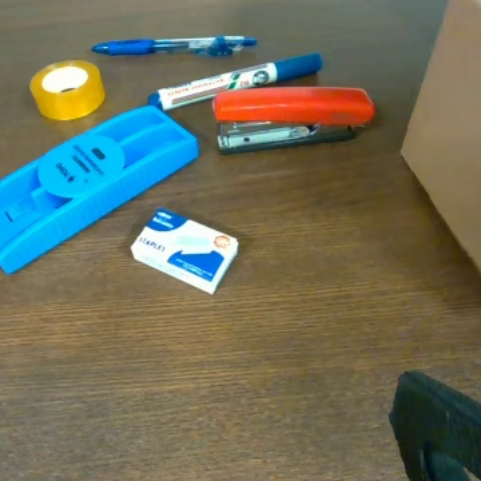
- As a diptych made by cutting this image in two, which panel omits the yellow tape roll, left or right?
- right
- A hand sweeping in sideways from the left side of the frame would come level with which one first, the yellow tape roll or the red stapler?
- the yellow tape roll
